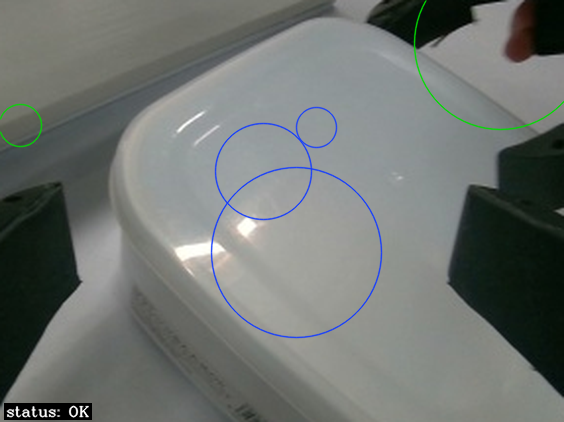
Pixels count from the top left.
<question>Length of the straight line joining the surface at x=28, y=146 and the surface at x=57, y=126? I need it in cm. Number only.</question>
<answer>1.5</answer>
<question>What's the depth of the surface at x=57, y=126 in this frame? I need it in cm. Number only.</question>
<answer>16.3</answer>
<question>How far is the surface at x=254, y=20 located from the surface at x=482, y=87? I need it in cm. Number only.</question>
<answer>16.7</answer>
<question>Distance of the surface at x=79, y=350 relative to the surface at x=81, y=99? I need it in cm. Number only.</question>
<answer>9.7</answer>
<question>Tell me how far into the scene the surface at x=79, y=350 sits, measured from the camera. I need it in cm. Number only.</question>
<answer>12.2</answer>
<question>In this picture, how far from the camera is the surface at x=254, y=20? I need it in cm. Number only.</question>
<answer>22.9</answer>
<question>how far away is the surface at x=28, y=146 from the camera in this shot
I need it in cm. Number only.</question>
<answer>15.5</answer>
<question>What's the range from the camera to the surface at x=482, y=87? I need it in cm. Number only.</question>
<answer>30.3</answer>
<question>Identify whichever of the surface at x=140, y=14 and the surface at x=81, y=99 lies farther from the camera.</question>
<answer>surface at x=140, y=14</answer>
